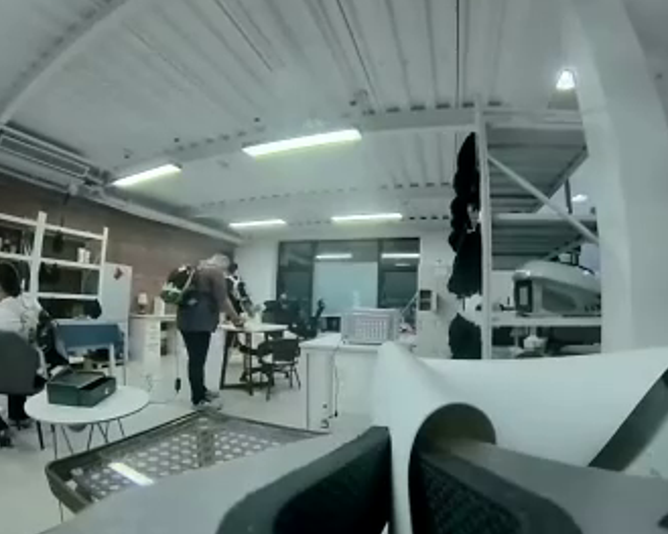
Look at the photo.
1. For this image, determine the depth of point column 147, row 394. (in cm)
Depth: 114.9cm.
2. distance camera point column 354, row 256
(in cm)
I'd estimate 534.5cm.
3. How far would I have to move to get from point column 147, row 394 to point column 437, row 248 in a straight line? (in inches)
About 192.4in.
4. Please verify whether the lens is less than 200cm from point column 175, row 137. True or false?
false
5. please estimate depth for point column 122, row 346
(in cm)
Somewhere near 288.5cm.
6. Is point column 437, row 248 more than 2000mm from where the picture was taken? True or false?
true
